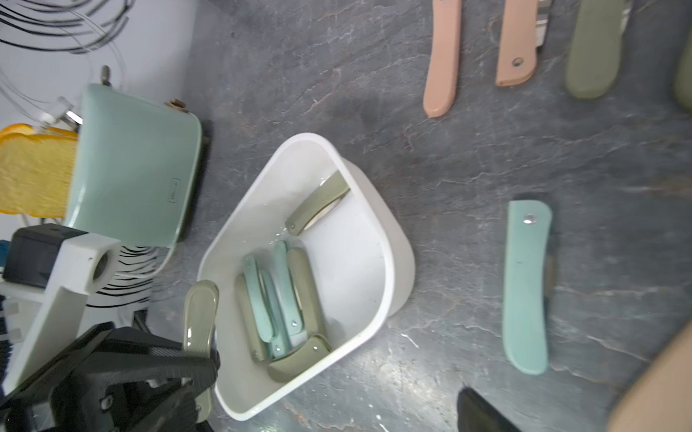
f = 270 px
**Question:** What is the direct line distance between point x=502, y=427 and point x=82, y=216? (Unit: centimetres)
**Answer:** 50.2

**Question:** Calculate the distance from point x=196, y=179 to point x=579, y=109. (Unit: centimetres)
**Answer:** 51.5

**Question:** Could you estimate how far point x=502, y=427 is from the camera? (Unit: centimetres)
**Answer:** 7.4

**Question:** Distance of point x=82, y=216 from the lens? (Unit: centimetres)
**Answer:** 35.7

